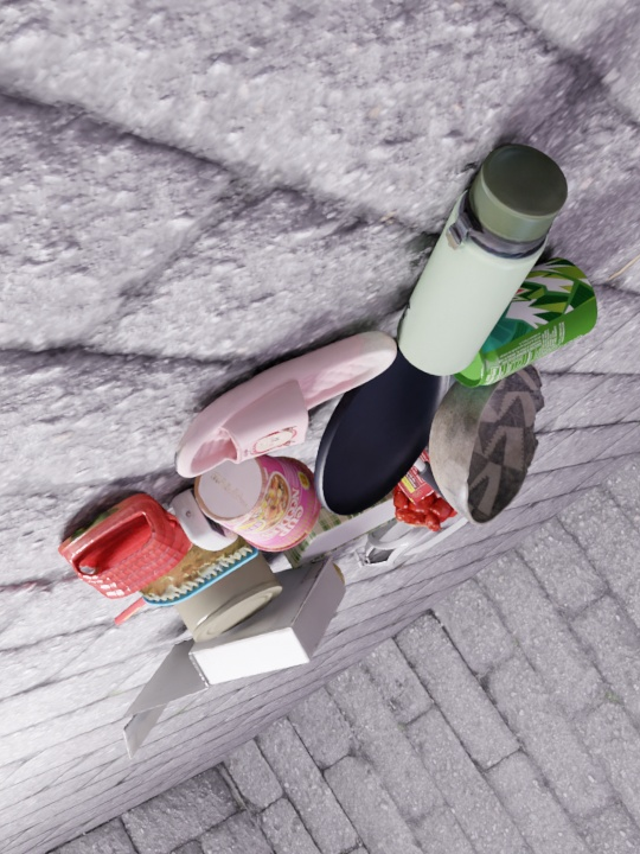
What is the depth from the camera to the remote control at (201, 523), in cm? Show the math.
Edge pixels: (173, 497), (224, 548)
Physical size parallel to the image plane ≈ 7.1 cm
Size in the image = √((224 − 173)² + (548 − 497)²) = 72 px
Focal length ≈ 1090 px
Depth = focal length × physical size ÷ size in the image = 1090 × 7.1 ÷ 72 = 107.5 cm
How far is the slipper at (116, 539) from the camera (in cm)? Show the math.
Edge pixels: (83, 580), (174, 516)
Physical size parallel to the image plane ≈ 10.8 cm
Size in the image = √((174 − 83)² + (580 − 516)²) = 111 px
Depth = focal length × physical size ÷ size in the image = 1090 × 10.8 ÷ 111 = 106.1 cm
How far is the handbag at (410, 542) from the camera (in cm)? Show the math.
Edge pixels: (366, 566), (458, 515)
Physical size parallel to the image plane ≈ 15.2 cm
Size in the image = √((458 − 366)² + (566 − 515)²) = 105 px
Depth = focal length × physical size ÷ size in the image = 1090 × 15.2 ÷ 105 = 157.8 cm
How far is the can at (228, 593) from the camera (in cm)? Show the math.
Edge pixels: (185, 627), (274, 574)
Physical size parallel to the image plane ≈ 12.7 cm
Size in the image = √((274 − 185)² + (627 − 574)²) = 104 px
Depth = focal length × physical size ÷ size in the image = 1090 × 12.7 ÷ 104 = 133.1 cm
